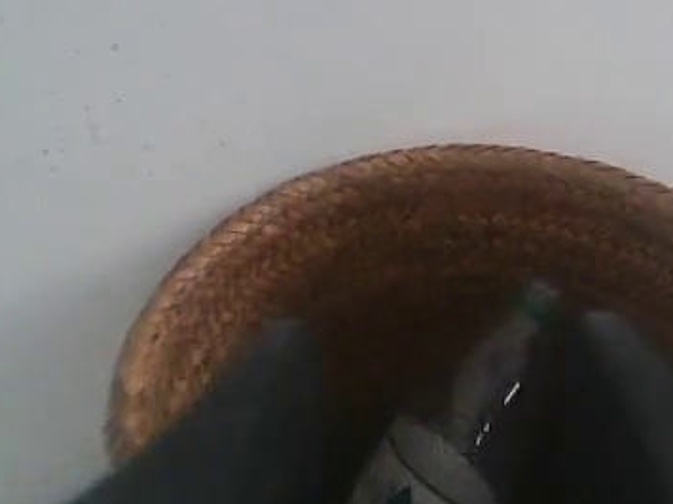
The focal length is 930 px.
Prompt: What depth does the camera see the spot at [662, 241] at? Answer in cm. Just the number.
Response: 41

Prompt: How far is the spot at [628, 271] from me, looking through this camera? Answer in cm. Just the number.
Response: 42

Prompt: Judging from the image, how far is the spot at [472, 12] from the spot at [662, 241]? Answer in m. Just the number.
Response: 0.13

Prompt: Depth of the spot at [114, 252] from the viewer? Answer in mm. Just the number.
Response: 403

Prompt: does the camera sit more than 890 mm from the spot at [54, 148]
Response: No.

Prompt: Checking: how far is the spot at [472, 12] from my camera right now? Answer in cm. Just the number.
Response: 39

